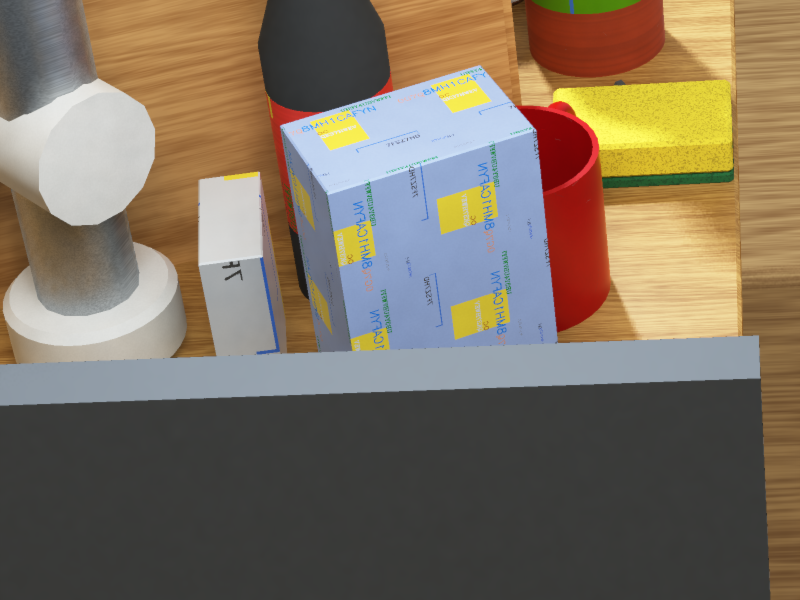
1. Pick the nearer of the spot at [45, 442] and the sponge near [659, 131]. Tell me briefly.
The nearer one is the spot at [45, 442].
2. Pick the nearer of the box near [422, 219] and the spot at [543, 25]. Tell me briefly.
The nearer one is the box near [422, 219].
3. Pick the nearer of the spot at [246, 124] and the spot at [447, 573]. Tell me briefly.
The nearer one is the spot at [447, 573].
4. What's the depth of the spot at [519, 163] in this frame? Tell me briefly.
Depth: 107.6 cm.
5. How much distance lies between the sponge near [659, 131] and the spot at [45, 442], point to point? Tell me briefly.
Roughly 61.1 cm.
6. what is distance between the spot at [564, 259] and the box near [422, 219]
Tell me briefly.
roughly 15.7 cm
